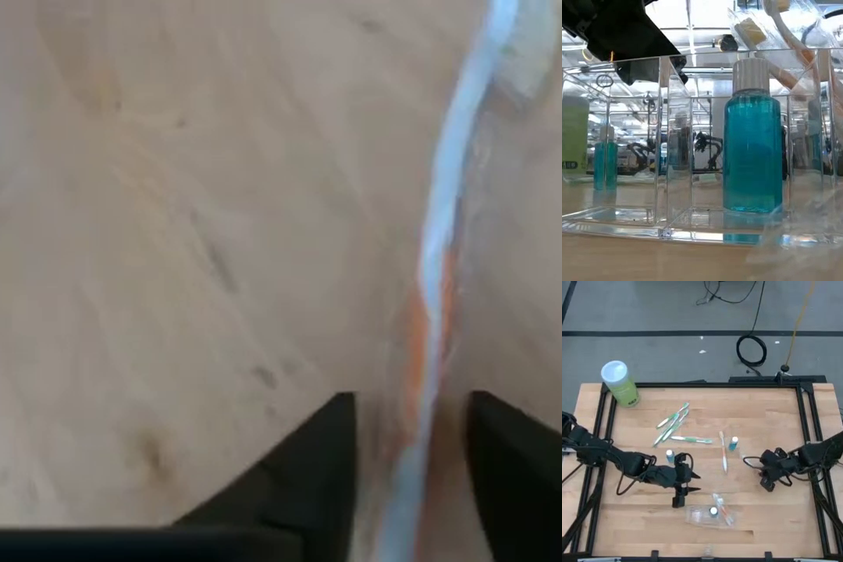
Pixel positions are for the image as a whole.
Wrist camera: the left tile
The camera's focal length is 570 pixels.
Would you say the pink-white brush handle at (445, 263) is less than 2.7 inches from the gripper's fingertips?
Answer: Yes.
